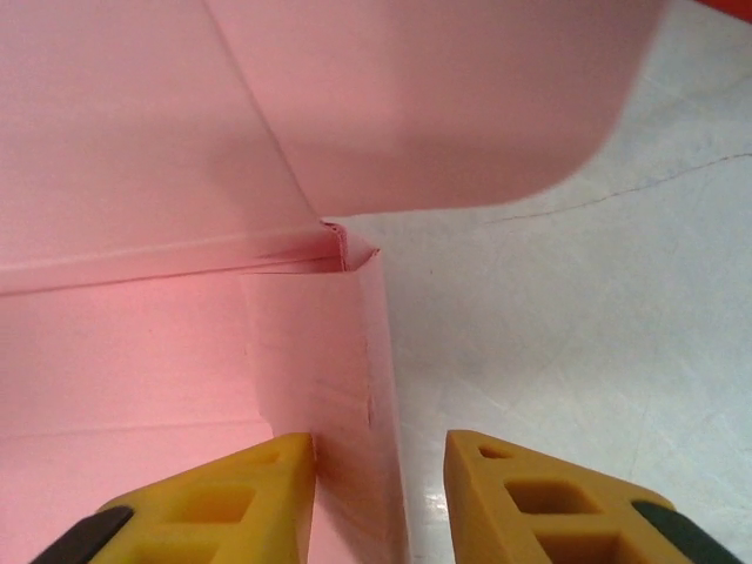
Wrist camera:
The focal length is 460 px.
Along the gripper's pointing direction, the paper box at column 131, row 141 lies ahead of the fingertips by 2.3 in.
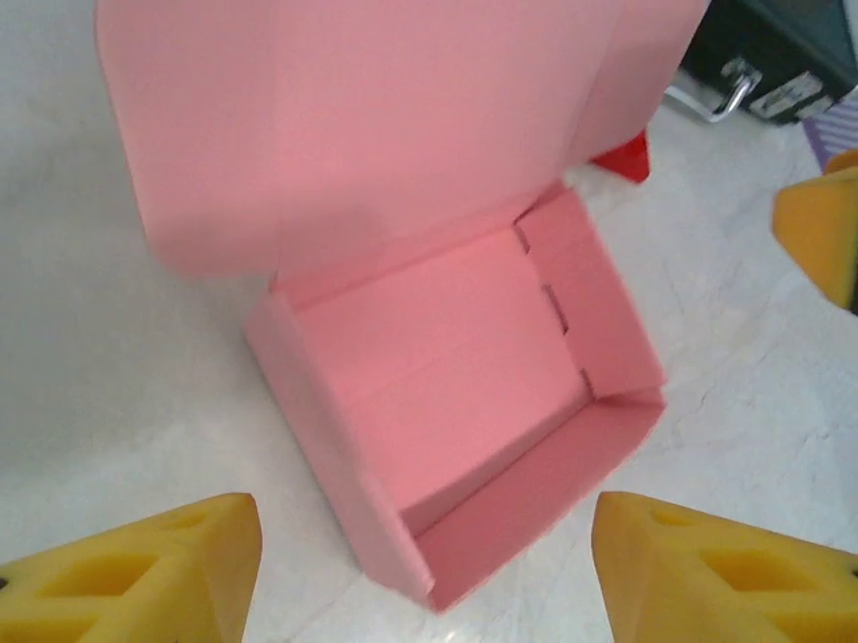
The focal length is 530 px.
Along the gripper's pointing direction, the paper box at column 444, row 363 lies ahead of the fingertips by 5.1 in.
